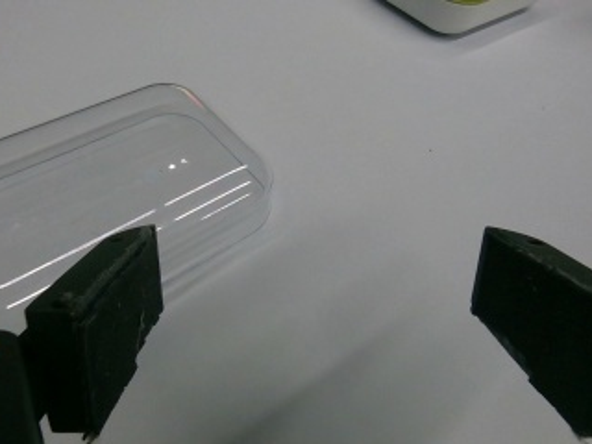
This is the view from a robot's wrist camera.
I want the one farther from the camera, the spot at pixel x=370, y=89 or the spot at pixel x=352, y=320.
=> The spot at pixel x=370, y=89.
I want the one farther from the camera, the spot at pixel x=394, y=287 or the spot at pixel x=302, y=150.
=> The spot at pixel x=302, y=150.
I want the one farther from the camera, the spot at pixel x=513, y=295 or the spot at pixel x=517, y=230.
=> The spot at pixel x=517, y=230.
